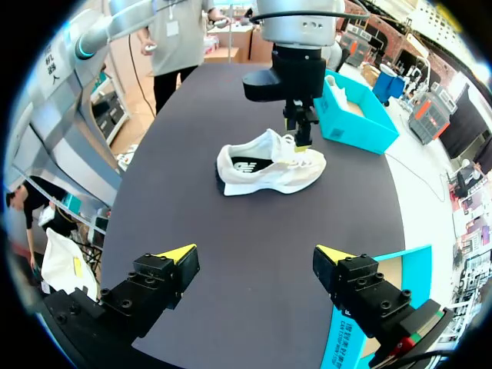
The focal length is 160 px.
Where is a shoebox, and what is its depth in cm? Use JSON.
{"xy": [366, 127], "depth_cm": 42.9}
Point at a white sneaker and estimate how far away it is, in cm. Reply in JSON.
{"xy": [238, 178], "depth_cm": 34.0}
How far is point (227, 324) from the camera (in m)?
0.26
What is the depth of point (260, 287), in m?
0.31
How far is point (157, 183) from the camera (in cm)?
39.3
